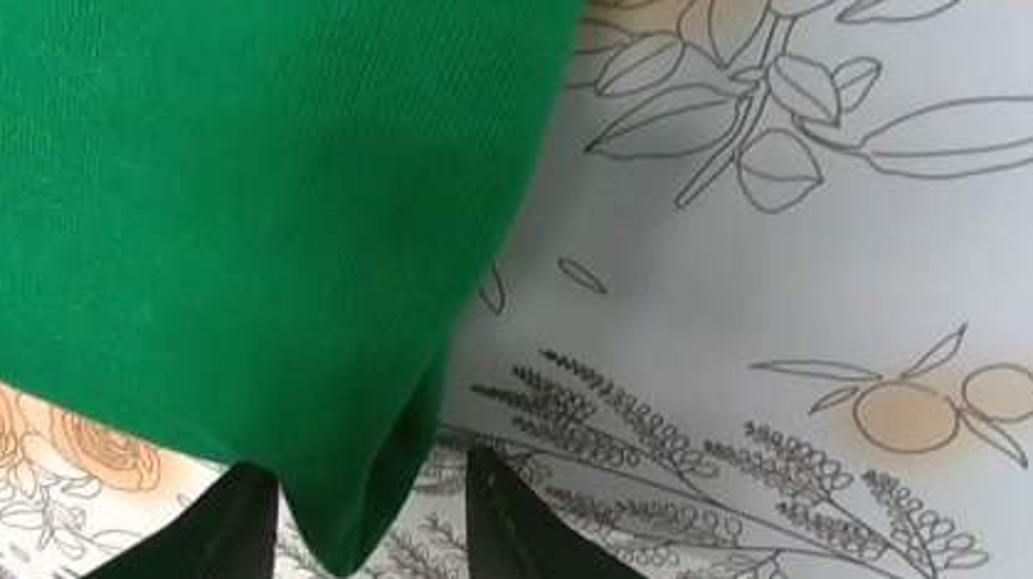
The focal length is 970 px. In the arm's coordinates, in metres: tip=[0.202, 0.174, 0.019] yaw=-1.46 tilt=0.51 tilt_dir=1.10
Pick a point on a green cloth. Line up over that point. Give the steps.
Green cloth: at (126, 67)
Spot straight below the gripper: (369, 468)
Gap right in the picture ≈ -0.021 m
Gap up in the picture ≈ 0.065 m
Picture right, in the arm's axes = (cos(yaw), sin(yaw)) = (cos(-1.46), sin(-1.46)) = (0.111, -0.994)
Picture up, in the arm's axes = (-sin(yaw), cos(yaw)) = (0.994, 0.111)
Move = gap right × picture right + gap up × picture up = -0.021 × (0.111, -0.994) + 0.065 × (0.994, 0.111) = (0.062, 0.028) m
Target = tip + move = (0.202, 0.174) + (0.062, 0.028) = (0.264, 0.202) m
Length of the move = √(0.062² + 0.028²) = 0.068 m
Lined up to begin with (within 0.02 m)? 0.068 ≥ 0.02, so no
